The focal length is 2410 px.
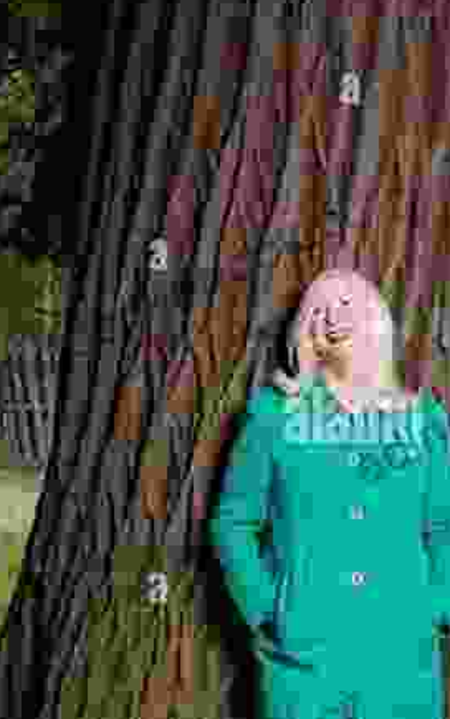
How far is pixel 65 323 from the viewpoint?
6.29 metres

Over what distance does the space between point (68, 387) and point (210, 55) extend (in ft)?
3.13

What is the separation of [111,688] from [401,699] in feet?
2.62

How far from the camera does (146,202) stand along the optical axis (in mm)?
5913

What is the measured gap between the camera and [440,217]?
5701 mm

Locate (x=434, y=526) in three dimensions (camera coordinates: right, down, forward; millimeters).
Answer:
(472, 377, 5412)

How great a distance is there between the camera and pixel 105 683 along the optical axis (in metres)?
5.78

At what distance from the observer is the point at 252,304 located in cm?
564

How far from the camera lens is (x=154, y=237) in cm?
590

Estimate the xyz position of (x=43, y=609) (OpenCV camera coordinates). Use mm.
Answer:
(-458, 631, 6090)

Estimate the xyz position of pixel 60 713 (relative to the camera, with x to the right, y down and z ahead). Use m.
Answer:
(-0.40, 0.86, 5.87)

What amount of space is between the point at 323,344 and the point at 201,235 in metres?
0.55

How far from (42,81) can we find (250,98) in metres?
6.94

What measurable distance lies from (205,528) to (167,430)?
26 cm

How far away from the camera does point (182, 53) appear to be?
590cm

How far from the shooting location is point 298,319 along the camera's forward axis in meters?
5.38

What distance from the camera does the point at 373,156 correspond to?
5.68m

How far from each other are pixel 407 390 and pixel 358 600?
0.61 meters
